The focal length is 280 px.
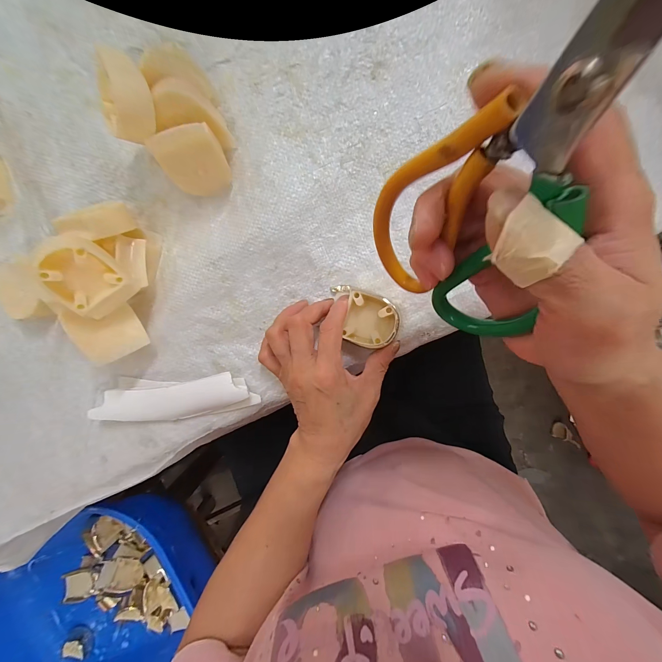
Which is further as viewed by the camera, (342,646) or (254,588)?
(254,588)

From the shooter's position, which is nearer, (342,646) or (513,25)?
(342,646)

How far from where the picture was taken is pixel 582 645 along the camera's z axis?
0.132 meters

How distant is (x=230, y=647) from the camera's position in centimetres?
20.4

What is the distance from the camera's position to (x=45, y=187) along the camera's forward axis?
27.7cm

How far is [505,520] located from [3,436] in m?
0.497

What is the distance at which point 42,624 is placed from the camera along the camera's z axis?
60.0 cm

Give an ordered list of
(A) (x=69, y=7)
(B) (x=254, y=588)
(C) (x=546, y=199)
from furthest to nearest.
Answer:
(A) (x=69, y=7) → (B) (x=254, y=588) → (C) (x=546, y=199)

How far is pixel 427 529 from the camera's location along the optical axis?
211 millimetres

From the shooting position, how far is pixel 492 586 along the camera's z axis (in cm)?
15.9

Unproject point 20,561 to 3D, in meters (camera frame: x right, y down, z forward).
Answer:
(-0.379, 0.281, 0.345)

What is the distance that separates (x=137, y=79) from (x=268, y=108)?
9.8 centimetres

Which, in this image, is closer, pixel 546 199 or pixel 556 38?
pixel 546 199

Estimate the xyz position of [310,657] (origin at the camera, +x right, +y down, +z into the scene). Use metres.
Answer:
(-0.011, 0.176, 0.153)

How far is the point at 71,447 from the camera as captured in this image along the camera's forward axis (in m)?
0.297

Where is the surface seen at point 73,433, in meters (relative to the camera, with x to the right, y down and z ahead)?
(-0.269, 0.107, 0.296)

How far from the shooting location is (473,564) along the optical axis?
6.75 inches

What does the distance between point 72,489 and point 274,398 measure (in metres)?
0.236

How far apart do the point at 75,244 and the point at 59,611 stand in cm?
87.7

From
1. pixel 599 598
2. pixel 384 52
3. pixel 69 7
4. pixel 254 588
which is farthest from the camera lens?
pixel 69 7

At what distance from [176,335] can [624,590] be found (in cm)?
36.6

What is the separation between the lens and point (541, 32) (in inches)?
9.09

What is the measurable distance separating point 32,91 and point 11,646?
98.8cm
